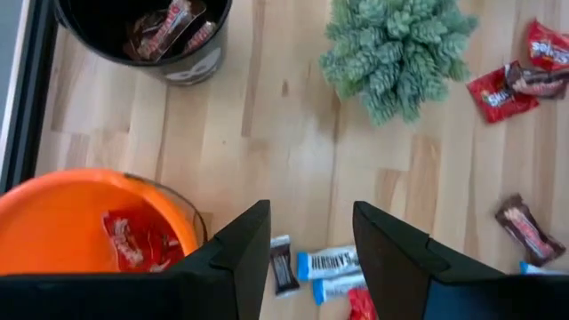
Q: Tapping the red sweet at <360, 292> on its left side as the camera sees it: will that move the red sweet away from the red wrapper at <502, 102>?
A: No.
Q: If the brown-wrapped candy at <544, 248> slides left in the image, does the sideways gap between it and the red sweet get smaller?
A: Yes.
Q: Would lifting the red wrapper straight up in the picture leave it on the left side of the image?
A: No.
Q: Counting pixel rows from the top of the image, which of the brown-wrapped candy at <544, 248> or the red wrapper has the lower row index?
A: The red wrapper.
